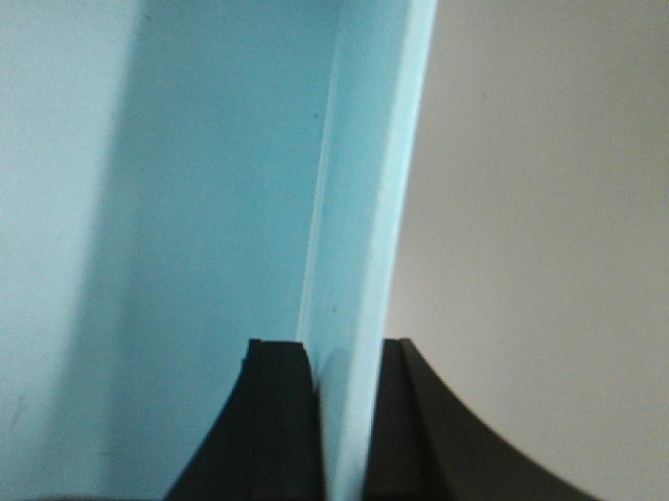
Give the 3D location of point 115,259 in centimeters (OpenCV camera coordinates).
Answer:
(-8.3, 1.0, 19.6)

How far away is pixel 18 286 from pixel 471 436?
0.586 feet

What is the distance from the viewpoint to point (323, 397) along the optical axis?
0.304 ft

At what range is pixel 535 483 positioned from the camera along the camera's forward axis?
0.065 m

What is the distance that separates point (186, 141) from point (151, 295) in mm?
61

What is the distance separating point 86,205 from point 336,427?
0.497ft

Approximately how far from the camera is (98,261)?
19.5cm

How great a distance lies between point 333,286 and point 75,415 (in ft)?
0.412

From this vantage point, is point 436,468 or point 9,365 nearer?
point 436,468

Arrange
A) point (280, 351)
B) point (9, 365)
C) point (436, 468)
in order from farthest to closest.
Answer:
point (9, 365)
point (280, 351)
point (436, 468)

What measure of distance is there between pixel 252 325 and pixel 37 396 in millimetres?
81

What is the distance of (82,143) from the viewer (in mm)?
192

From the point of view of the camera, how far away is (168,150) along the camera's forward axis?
19.8 cm

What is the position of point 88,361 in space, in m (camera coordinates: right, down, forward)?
(-0.092, 0.049, 0.193)

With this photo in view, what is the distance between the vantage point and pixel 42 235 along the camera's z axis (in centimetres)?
19.2

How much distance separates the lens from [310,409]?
0.090 m

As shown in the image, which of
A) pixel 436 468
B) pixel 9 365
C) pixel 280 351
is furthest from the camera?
pixel 9 365

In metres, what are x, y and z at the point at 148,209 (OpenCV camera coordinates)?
(-0.070, -0.009, 0.196)

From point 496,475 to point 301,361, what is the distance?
0.153 feet

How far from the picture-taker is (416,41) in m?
0.089

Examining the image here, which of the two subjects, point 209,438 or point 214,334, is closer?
point 209,438

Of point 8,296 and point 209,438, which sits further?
point 8,296

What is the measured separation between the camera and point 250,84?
0.200 m
